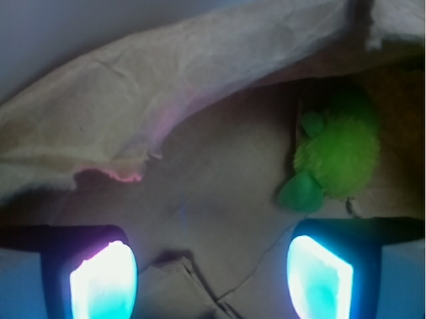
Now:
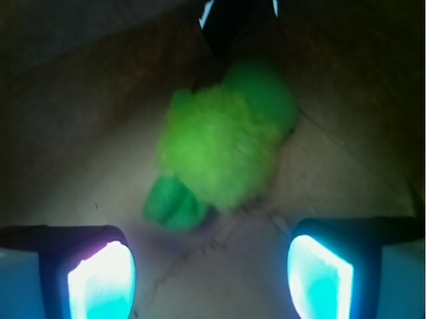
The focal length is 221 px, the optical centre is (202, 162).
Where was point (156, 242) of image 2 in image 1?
[264, 220]
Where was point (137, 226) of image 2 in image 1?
[248, 209]
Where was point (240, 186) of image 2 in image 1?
[362, 182]
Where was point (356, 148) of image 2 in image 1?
[399, 149]
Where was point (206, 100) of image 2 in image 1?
[341, 125]
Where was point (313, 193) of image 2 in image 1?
[371, 180]
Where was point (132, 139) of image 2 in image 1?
[241, 140]
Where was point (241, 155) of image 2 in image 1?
[365, 163]
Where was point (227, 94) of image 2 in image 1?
[353, 121]
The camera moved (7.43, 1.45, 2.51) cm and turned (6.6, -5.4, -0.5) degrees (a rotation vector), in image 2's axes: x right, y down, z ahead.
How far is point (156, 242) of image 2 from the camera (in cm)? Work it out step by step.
In image 1: (264, 220)
Lens distortion: small
Without the rotation = (264, 220) rotated by (-6.6, 5.4, 0.5) degrees = (289, 251)
Shift in x = 289 - 156 = 133 px
Pixels from centre = 289 - 202 = 87 px
Depth = (focal length · move right - pixels from centre · move ahead) / shift = (221 · 7.43 - 87 · 2.51) / 133 = (1642.03 - 218.37) / 133 = 1423.66 / 133 = 10.7 cm
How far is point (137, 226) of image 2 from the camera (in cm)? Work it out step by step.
In image 1: (248, 209)
Lens distortion: small
Without the rotation = (248, 209) rotated by (-6.6, 5.4, 0.5) degrees = (272, 239)
Shift in x = 272 - 137 = 135 px
Pixels from centre = 272 - 202 = 70 px
Depth = (focal length · move right - pixels from centre · move ahead) / shift = (221 · 7.43 - 70 · 2.51) / 135 = (1642.03 - 175.7) / 135 = 1466.33 / 135 = 10.9 cm
